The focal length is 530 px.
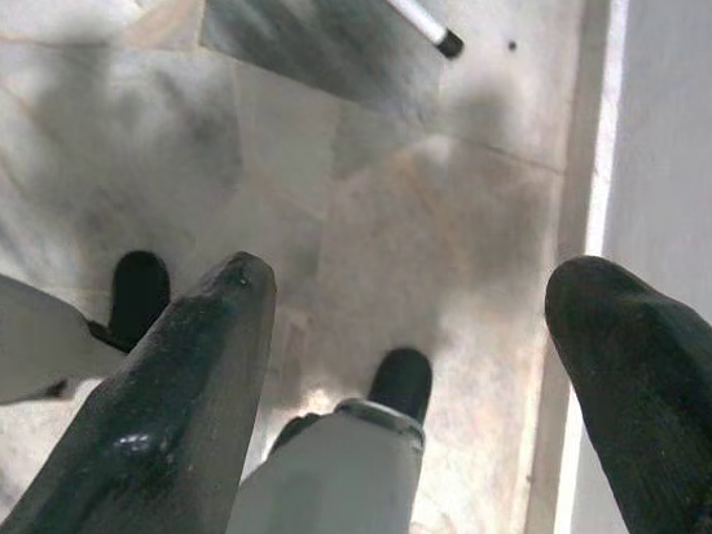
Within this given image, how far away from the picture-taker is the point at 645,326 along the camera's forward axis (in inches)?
2.82

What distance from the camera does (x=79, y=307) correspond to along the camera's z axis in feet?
2.16

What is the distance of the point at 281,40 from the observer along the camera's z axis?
0.67 m

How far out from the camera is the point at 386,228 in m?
0.66

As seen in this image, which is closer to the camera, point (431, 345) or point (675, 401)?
point (675, 401)

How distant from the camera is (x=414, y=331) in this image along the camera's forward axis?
0.65 metres

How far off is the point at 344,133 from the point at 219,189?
0.17 m

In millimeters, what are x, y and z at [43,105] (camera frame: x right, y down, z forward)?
(-398, -206, 672)

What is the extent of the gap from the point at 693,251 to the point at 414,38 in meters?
0.42

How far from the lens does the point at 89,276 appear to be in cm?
66.1

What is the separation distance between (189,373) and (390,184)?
61.2 cm

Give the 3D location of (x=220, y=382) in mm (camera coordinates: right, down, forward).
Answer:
(-17, 14, 67)

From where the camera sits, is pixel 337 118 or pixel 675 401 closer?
pixel 675 401

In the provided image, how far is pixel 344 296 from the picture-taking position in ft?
2.15

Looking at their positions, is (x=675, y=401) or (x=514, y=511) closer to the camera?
(x=675, y=401)

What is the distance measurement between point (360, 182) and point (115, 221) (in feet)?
1.01

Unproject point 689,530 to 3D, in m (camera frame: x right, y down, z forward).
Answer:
(0.039, 0.031, 0.062)

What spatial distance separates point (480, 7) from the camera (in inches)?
26.38

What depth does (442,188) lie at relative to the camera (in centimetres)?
66.0

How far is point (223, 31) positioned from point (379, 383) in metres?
0.48

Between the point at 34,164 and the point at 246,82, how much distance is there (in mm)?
287
